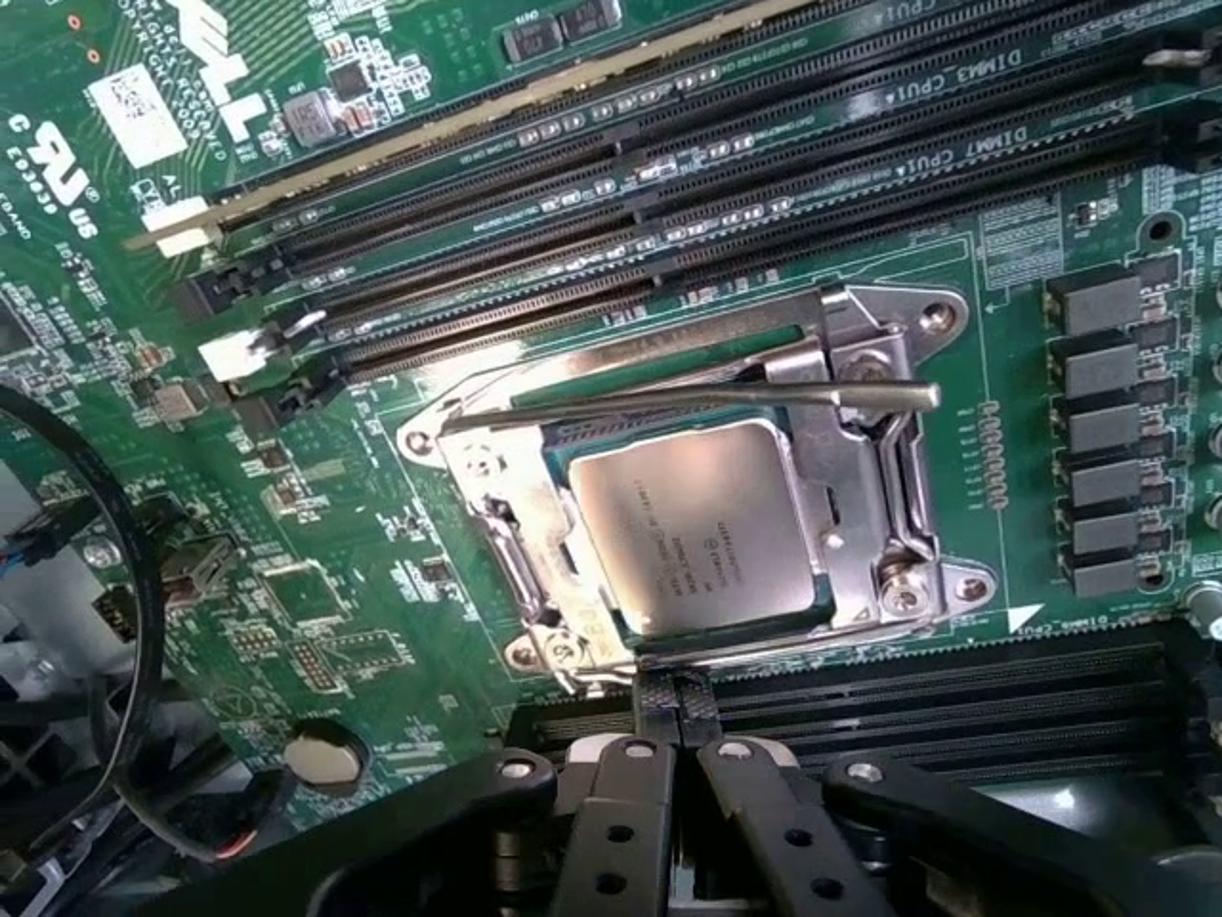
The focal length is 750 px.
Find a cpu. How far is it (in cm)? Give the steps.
Location: (697, 526)
Edges: (600, 560), (801, 505)
Size in pixels = sqrt((801 - 600)^2 + (560 - 505)^2) = 208 px
Real size: about 3.9 cm
Distance from the camera = focal length * real size / size in pixels = 750 * 3.9 / 208 = 14.1 cm
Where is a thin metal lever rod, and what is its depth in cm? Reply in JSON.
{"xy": [764, 400], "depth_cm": 12.4}
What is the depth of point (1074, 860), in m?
0.077
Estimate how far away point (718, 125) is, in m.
0.109
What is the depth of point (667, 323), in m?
0.125
